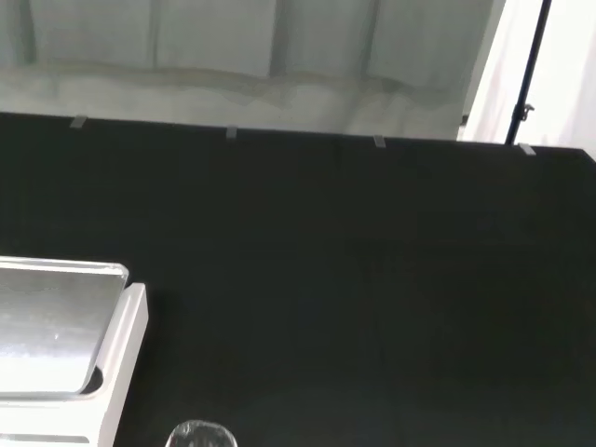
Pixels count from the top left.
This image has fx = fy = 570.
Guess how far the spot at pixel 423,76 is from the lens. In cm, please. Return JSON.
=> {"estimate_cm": 109.1}
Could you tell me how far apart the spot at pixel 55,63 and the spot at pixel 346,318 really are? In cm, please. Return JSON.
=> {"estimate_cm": 72.2}
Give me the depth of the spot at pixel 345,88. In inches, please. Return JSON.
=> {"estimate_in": 42.8}
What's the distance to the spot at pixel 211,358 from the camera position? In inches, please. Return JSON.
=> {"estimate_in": 22.7}
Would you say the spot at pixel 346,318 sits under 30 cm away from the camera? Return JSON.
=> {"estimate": false}
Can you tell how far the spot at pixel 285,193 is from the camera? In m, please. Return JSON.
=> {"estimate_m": 0.848}
